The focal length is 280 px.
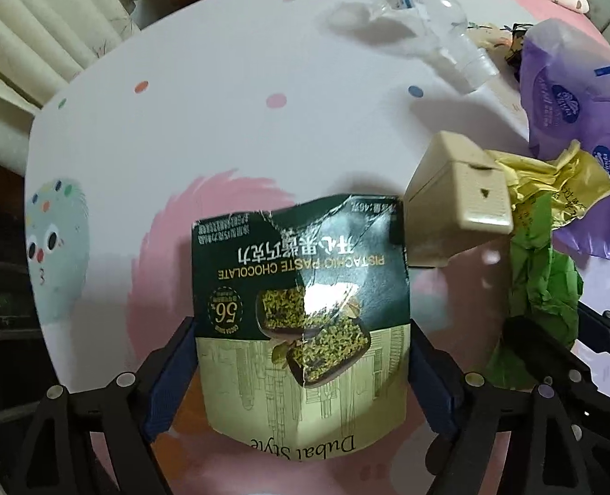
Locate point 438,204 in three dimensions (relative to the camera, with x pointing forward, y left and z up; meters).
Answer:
(0.083, -0.044, 0.014)

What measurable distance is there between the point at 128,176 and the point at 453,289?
0.195 m

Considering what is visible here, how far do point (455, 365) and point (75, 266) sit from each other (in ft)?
0.680

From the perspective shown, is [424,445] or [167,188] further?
[167,188]

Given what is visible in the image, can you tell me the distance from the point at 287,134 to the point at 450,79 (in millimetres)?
125

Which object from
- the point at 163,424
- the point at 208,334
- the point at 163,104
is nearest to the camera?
the point at 163,424

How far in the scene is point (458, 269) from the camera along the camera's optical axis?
4.93 inches

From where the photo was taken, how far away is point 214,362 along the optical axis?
0.299 feet

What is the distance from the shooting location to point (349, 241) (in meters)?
0.087

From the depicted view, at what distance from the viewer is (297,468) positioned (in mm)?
109

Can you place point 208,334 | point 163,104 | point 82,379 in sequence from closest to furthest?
point 208,334, point 82,379, point 163,104

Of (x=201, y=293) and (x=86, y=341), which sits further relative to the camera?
(x=86, y=341)

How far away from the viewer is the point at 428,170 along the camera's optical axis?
0.093 m

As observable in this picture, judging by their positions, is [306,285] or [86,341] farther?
[86,341]

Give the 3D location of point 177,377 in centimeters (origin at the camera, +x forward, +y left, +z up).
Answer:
(7.9, 4.3, -4.4)

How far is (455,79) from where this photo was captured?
14.9 centimetres

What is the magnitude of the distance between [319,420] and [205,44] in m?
0.247

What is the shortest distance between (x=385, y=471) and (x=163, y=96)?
269 millimetres

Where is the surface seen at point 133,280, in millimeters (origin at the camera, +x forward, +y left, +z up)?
(131, 93, -18)

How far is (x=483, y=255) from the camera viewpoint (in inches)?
4.96

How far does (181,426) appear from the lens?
11.4cm

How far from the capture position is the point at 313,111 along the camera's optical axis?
14.5cm

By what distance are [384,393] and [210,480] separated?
11.4 centimetres
